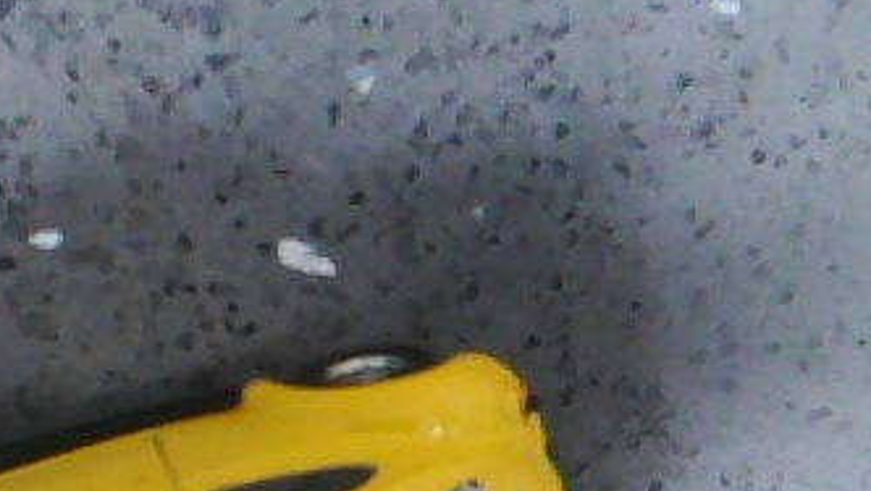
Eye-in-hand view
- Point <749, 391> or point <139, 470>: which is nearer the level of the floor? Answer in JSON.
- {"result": "point <749, 391>"}
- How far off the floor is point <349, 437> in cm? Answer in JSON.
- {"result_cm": 3.2}
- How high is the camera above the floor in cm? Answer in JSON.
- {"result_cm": 15.0}
